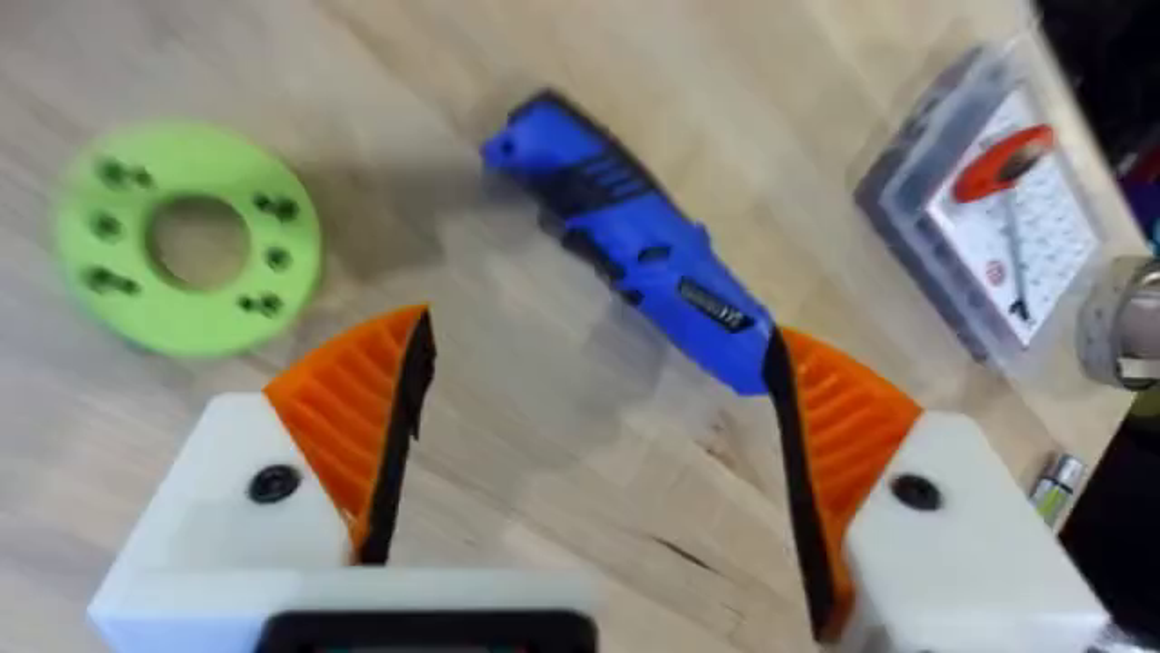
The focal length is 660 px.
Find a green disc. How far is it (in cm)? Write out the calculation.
Location: (154, 164)
Edge pixels: (188, 122), (188, 354)
Size in the image = 354 − 122 = 232 px
True size ≈ 8.9 cm
Depth = focal length × true size / size in the image = 660 × 8.9 / 232 = 25.3 cm
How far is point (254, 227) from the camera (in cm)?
26.1
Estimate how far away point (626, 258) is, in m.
0.316
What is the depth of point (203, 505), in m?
0.112
